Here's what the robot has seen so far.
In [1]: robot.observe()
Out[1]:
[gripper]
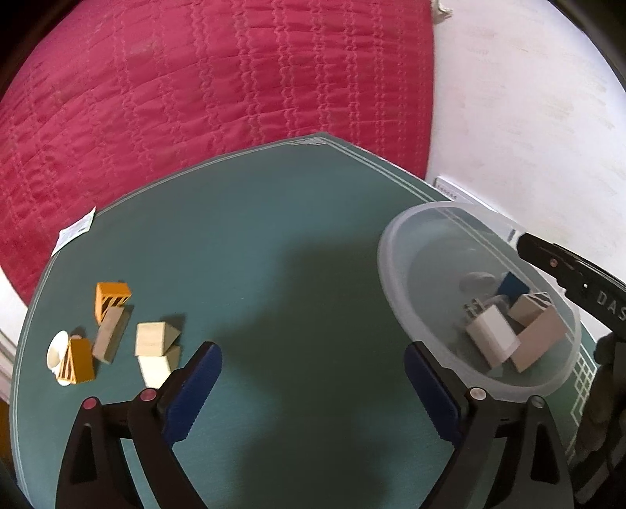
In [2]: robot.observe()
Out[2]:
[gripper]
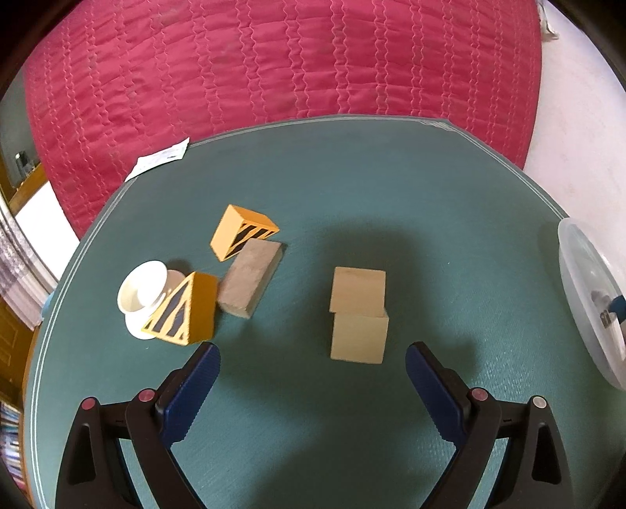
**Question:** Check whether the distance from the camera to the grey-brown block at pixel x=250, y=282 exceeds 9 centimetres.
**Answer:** yes

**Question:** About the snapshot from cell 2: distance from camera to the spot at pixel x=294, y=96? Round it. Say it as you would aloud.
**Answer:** forty-four centimetres

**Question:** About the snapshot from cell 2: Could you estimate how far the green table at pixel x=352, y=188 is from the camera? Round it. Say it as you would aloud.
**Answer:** twenty-four centimetres

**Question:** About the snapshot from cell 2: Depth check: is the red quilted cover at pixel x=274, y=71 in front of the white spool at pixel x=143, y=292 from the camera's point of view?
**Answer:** no

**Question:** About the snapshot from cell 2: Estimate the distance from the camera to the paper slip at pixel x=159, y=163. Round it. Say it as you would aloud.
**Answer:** thirty-eight centimetres

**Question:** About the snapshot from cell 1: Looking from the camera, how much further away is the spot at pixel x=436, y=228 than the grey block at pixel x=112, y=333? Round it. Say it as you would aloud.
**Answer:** eight centimetres

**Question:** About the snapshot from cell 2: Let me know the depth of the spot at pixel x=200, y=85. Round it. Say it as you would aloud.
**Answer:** thirty-seven centimetres

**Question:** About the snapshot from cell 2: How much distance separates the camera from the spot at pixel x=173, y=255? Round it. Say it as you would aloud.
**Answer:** twenty centimetres

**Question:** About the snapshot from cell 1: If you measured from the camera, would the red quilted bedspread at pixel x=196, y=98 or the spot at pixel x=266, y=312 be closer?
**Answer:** the spot at pixel x=266, y=312

